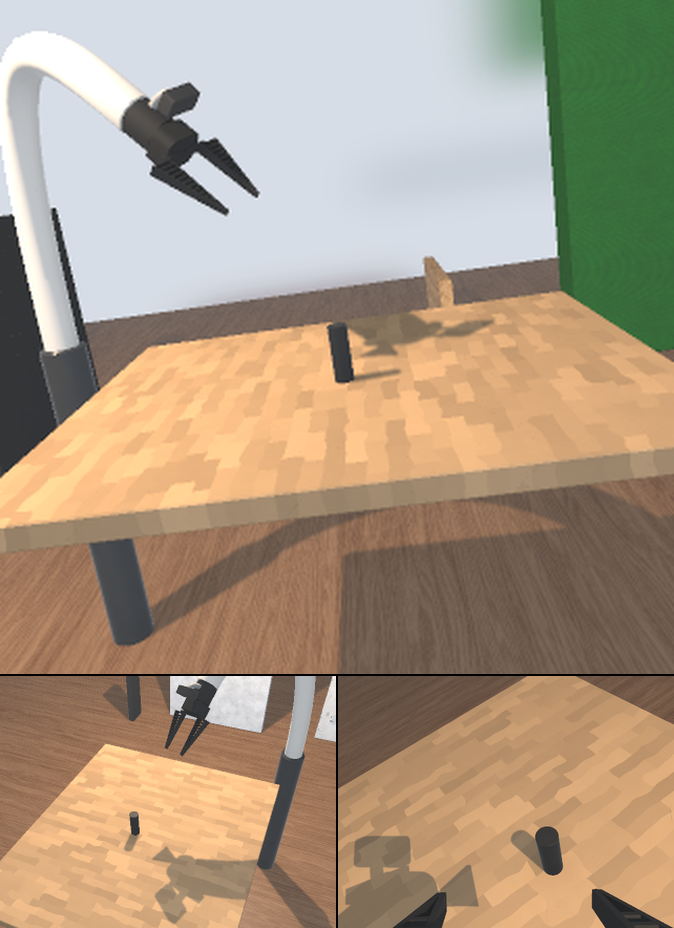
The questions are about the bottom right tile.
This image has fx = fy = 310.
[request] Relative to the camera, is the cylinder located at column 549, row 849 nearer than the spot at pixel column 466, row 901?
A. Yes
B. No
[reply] A.
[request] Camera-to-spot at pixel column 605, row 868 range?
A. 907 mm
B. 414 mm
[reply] B.
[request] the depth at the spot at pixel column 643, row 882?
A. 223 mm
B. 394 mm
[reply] B.
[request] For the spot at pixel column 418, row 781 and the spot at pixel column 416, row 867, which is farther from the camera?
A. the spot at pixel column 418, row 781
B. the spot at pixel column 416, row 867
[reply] A.
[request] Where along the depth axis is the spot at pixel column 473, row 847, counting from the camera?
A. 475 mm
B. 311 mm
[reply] A.
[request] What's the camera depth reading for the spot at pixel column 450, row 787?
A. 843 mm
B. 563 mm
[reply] B.
